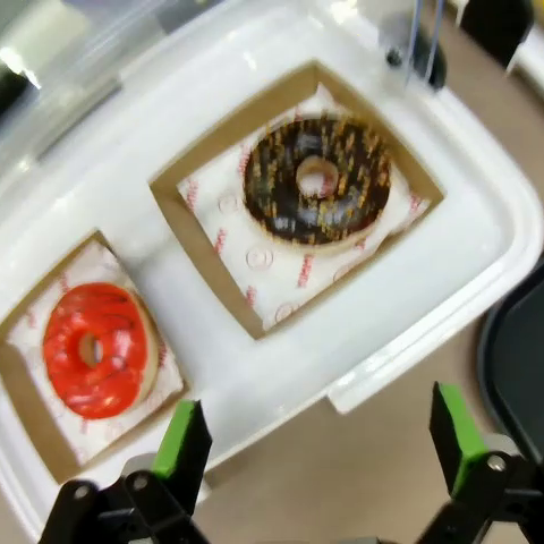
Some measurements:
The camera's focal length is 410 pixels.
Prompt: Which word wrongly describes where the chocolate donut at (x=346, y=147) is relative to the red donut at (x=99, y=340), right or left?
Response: left

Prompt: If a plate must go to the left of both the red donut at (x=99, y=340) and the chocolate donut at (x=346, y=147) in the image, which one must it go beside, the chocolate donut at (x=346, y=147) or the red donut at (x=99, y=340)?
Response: the red donut

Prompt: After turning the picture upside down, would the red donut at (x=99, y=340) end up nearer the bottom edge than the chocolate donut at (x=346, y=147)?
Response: no

